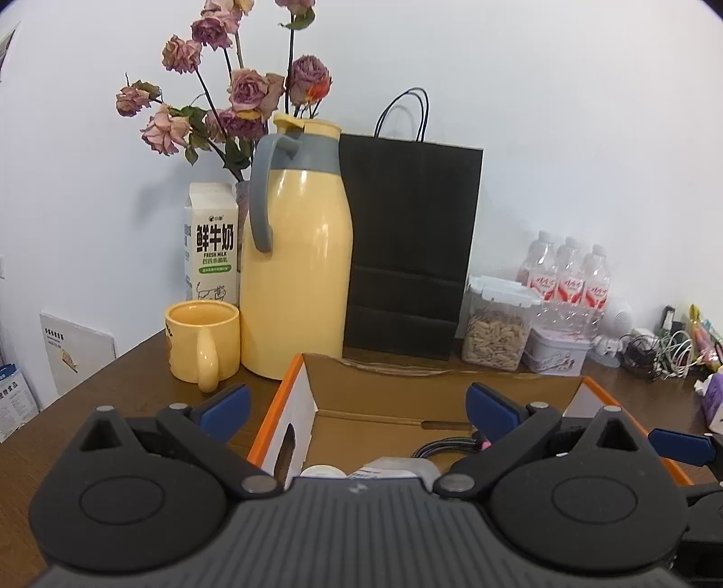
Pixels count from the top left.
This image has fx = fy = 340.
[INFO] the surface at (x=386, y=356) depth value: 522 mm
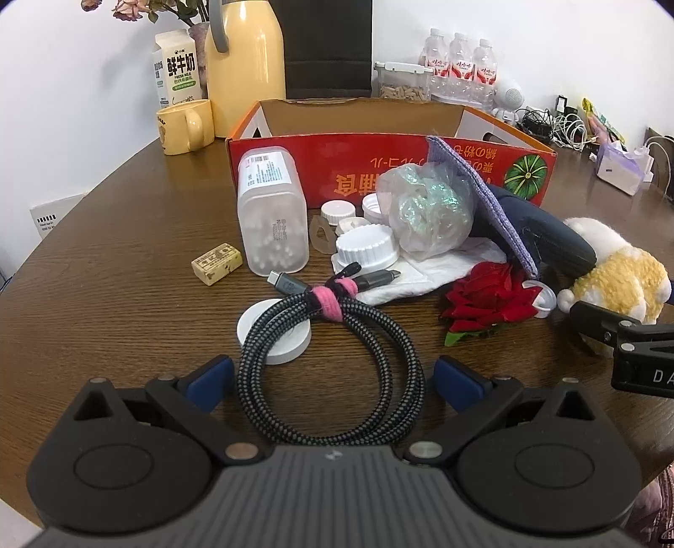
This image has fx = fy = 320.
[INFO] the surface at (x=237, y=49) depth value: 378 mm
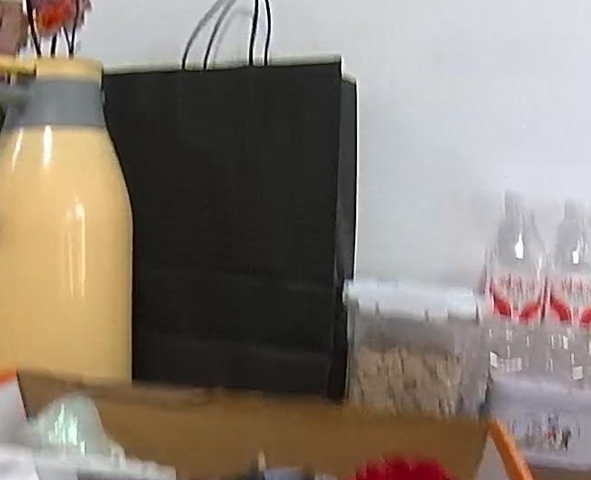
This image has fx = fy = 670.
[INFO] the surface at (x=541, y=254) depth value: 635 mm
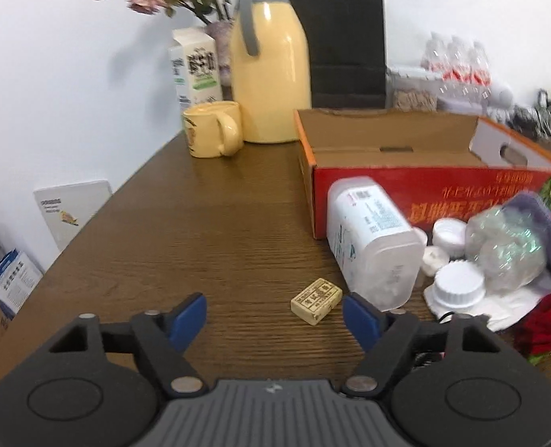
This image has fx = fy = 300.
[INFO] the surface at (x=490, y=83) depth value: 565 mm
